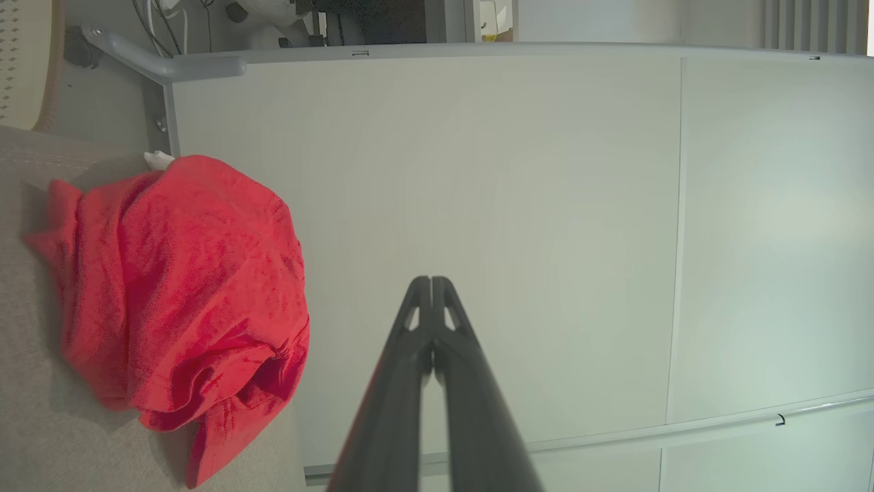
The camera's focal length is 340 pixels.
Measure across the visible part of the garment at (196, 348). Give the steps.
Actual size ≈ 20.3 cm
Edges: (142, 174), (231, 459)
Size in pixels = √((231 - 142)² + (459 - 174)²) = 299 px
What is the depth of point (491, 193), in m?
0.74
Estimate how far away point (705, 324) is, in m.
0.82
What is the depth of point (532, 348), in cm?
81.4
